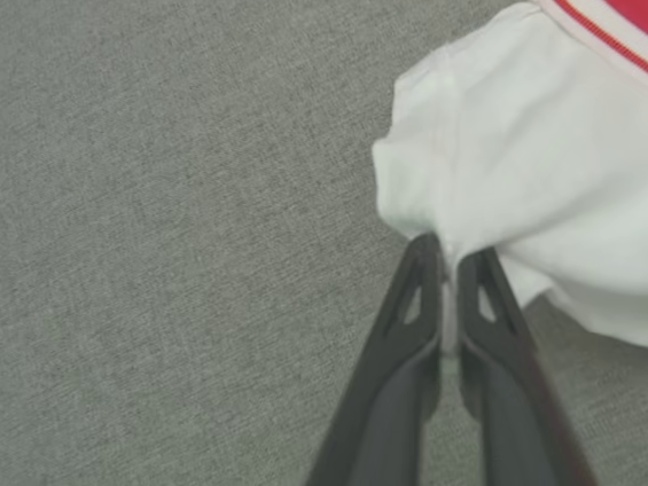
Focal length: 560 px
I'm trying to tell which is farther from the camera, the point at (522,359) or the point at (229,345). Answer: That would be the point at (229,345).
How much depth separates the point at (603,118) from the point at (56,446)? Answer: About 7.3 centimetres.
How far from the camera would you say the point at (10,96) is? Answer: Roughly 25.5 centimetres from the viewpoint.
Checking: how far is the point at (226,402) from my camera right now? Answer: I'd say 18.2 centimetres.
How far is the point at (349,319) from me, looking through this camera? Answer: 17.4 centimetres or so.
